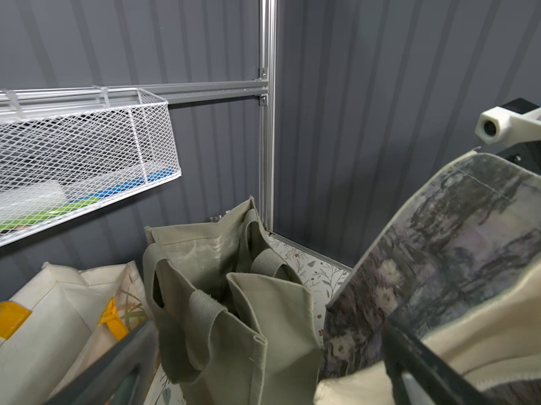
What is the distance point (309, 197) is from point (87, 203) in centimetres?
56.9

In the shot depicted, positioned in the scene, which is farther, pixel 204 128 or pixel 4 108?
pixel 204 128

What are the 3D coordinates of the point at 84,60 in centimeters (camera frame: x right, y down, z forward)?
(-26.3, -18.8, 31.9)

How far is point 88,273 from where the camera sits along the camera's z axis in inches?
13.50

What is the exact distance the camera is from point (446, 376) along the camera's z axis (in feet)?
0.206

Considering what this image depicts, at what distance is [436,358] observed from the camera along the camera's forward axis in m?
0.069

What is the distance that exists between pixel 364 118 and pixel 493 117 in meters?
0.295

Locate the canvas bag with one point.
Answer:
[452, 245]

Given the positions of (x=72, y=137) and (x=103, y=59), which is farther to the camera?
(x=103, y=59)

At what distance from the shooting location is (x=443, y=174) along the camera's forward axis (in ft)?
0.810

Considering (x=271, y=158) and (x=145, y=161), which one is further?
(x=271, y=158)

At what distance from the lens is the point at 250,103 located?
626mm

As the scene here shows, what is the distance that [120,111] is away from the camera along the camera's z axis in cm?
28.5

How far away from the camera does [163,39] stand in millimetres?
396

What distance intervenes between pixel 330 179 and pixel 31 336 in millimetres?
658

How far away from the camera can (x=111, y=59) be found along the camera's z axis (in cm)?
34.4

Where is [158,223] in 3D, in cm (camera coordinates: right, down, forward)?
(-24.6, 4.3, 49.7)

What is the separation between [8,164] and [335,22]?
60.2 cm
